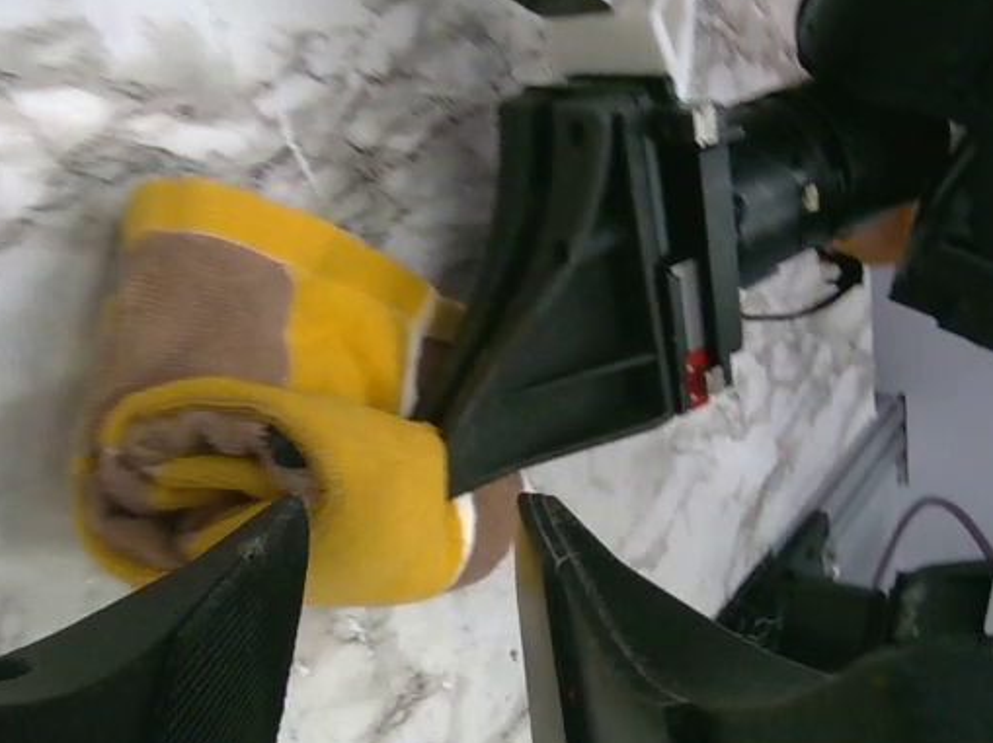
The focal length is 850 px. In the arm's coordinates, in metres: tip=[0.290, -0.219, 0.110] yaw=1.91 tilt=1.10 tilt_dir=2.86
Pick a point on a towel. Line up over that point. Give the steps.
Towel: pixel (274, 336)
Where the gripper would land: (212, 479)
Gap right in the picture ≈ 0.027 m
Gap up in the picture ≈ 0.033 m
Picture right, in the arm's axes = (cos(yaw), sin(yaw)) = (cos(1.91), sin(1.91)) = (-0.333, 0.943)
Picture up, in the arm's axes = (-sin(yaw), cos(yaw)) = (-0.943, -0.333)
Move = gap right × picture right + gap up × picture up = 0.027 × (-0.333, 0.943) + 0.033 × (-0.943, -0.333) = (-0.040, 0.014) m
Target = tip + move = (0.290, -0.219) + (-0.040, 0.014) = (0.250, -0.205) m
Distance to move = √((-0.040)² + 0.014²) = 0.042 m
Lined up to begin with (within 0.02 m)? 0.042 ≥ 0.02, so no
